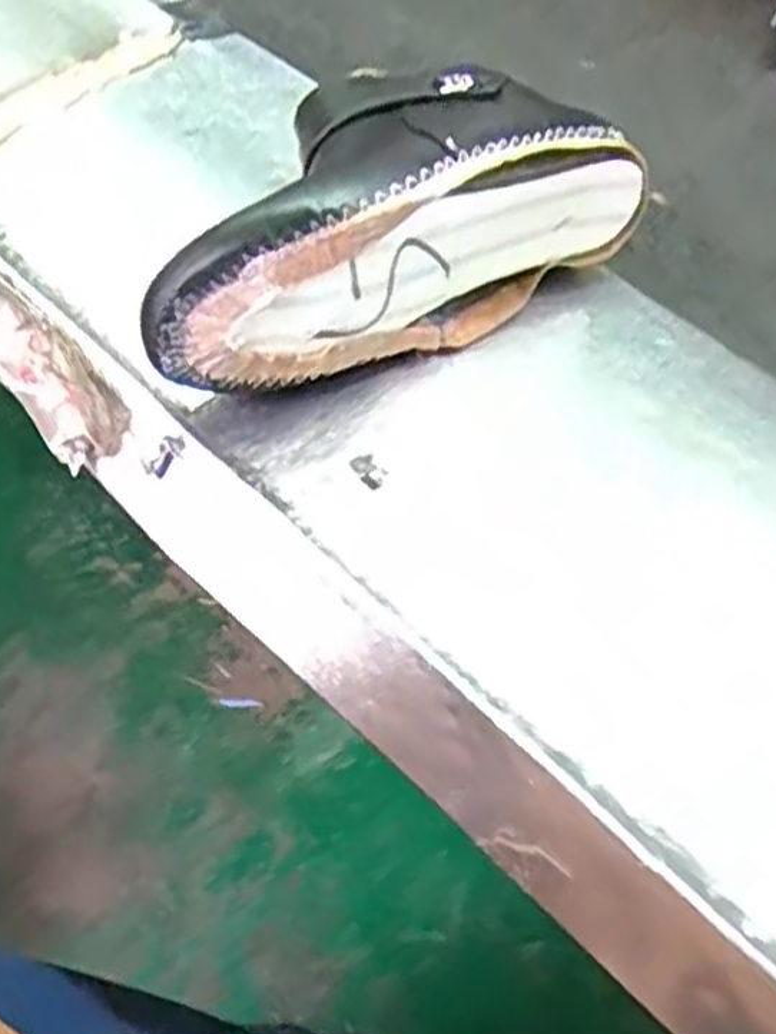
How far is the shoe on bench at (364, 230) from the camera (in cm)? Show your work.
Edges: (144, 297), (648, 188)
True size ≈ 22.8 cm
Apparent size = √((648 − 144)² + (297 − 188)²) = 516 px
Focal length ≈ 1010 px
Depth = focal length × true size / apparent size = 1010 × 22.8 / 516 = 44.6 cm
